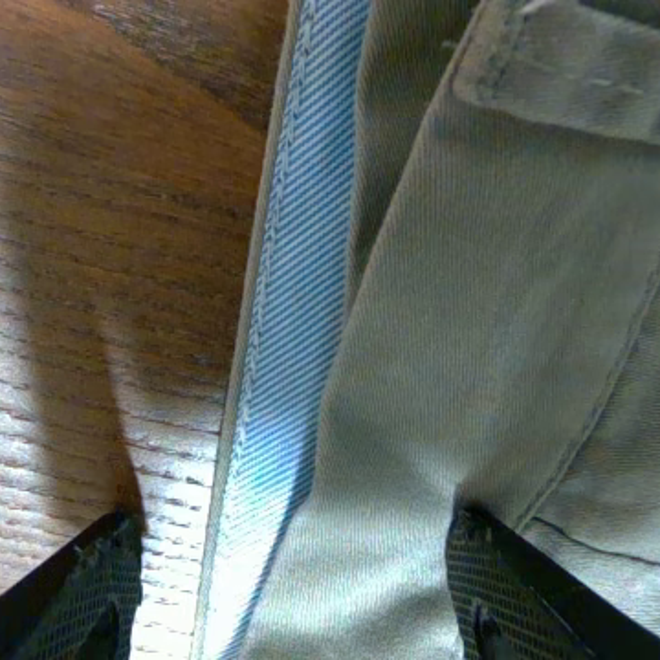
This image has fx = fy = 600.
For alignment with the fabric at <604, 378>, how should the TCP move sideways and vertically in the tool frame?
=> Right 49mm, then up 25mm.
